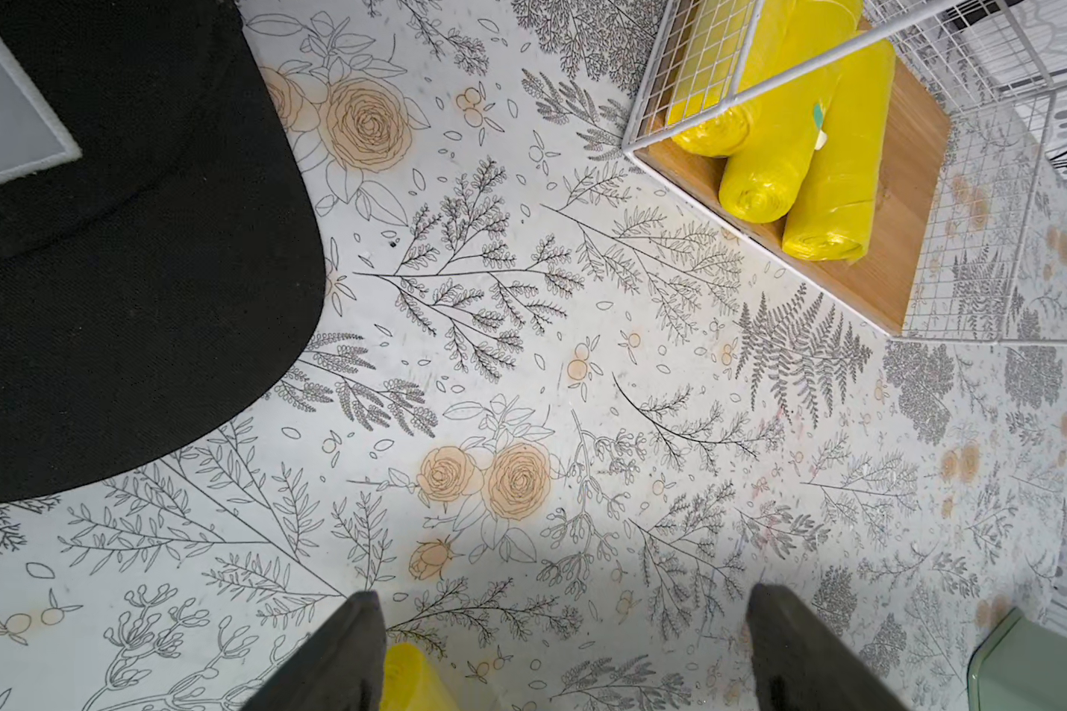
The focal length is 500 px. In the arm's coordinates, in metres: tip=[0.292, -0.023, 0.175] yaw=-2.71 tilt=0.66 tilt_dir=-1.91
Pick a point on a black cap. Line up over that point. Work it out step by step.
Black cap: at (69, 262)
Where the gripper would land: (396, 432)
Gap right in the picture: about -0.106 m
Gap up in the picture: about 0.068 m
Picture right, in the arm's axes = (cos(yaw), sin(yaw)) = (cos(-2.71), sin(-2.71)) = (-0.908, -0.418)
Picture up, in the arm's axes = (-sin(yaw), cos(yaw)) = (0.418, -0.908)
Move = gap right * picture right + gap up * picture up = -0.106 * (-0.908, -0.418) + 0.068 * (0.418, -0.908) = (0.125, -0.017) m
Target = tip + move = (0.292, -0.023) + (0.125, -0.017) = (0.417, -0.040) m
Distance to move = sqrt(0.125^2 + (-0.017)^2) = 0.126 m
Lined up before the move (within 0.02 m)? 0.126 >= 0.02, so no
